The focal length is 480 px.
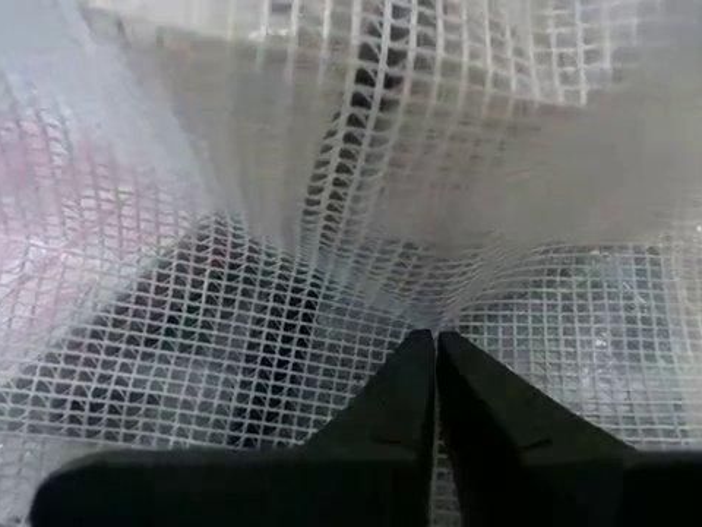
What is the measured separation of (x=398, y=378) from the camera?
7.8cm

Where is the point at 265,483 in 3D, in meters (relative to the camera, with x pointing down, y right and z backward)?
(0.016, -0.006, -0.035)

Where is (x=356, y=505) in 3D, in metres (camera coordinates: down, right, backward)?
(0.018, 0.000, -0.035)

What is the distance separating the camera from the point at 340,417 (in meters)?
0.065

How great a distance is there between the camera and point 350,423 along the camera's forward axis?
6.3cm

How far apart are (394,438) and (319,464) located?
0.027m

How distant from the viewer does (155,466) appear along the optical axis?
1.38 inches

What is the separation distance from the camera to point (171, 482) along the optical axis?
35 mm

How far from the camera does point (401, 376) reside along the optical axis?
78mm

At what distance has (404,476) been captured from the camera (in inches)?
1.38

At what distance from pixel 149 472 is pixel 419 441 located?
34 millimetres

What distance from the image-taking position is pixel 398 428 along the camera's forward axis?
0.061 metres

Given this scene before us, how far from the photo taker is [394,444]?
57 millimetres

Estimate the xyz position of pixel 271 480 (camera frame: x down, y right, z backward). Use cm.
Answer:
(1.6, -0.6, -3.5)
